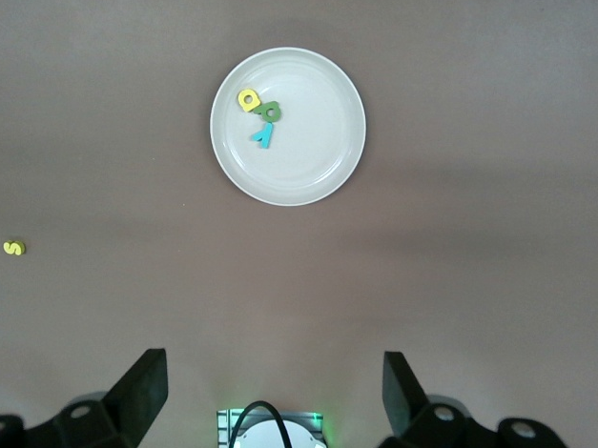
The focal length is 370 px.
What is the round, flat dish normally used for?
Serving or holding food
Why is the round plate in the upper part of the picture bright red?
The round plate is not red; it is white or pale grey.
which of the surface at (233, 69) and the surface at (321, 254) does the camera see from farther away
The surface at (321, 254).
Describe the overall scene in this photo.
A robot gripper's dark fingers reach in from the bottom edge over a plain brownish-grey surface. A round dish holds a few small colourful letter-shaped pieces, and another small piece lies by itself near the left edge.
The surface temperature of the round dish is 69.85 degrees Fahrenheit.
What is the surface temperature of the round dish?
69.85 degrees Fahrenheit
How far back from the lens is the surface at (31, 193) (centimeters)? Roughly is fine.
53 cm.
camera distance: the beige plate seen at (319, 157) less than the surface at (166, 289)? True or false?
True.
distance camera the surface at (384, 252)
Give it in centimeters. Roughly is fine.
56 cm.
